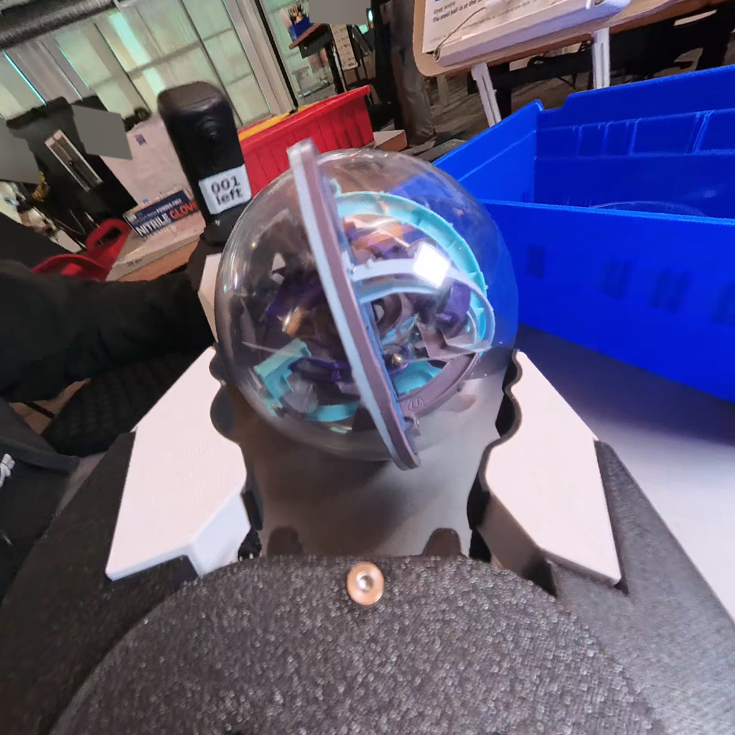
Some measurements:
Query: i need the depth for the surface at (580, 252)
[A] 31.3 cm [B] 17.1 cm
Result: B
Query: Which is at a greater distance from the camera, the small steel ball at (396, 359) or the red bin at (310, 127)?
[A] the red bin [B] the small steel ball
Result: A
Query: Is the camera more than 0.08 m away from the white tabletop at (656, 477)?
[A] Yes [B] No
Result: A
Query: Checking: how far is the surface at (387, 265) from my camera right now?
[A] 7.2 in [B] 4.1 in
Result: B
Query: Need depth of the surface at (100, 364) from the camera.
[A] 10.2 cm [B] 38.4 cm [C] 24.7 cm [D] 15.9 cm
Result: B
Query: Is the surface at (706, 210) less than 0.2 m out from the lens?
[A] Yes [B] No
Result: B
